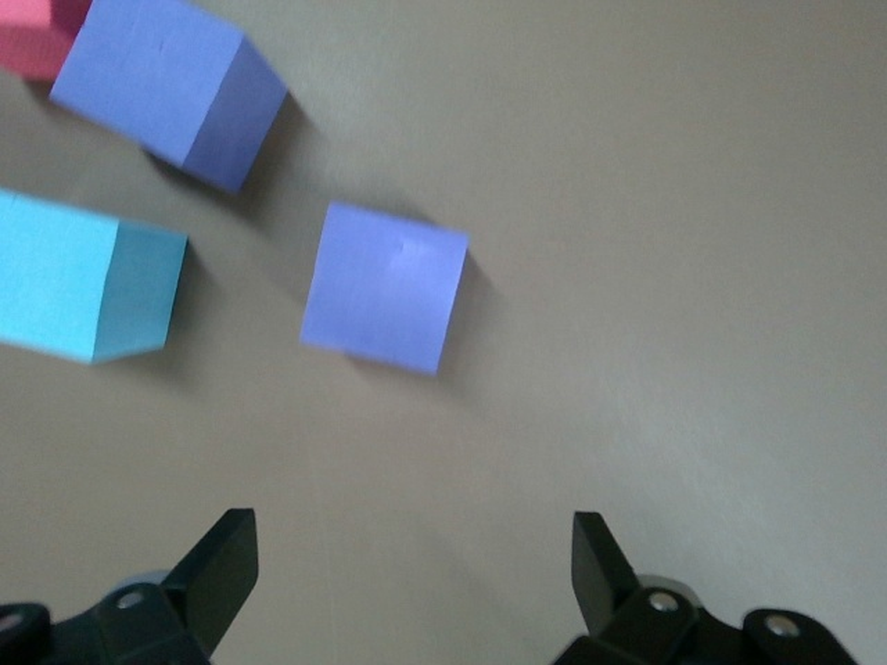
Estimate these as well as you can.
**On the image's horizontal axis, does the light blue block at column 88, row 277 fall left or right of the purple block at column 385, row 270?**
left

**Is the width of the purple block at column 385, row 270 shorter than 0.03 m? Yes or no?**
no

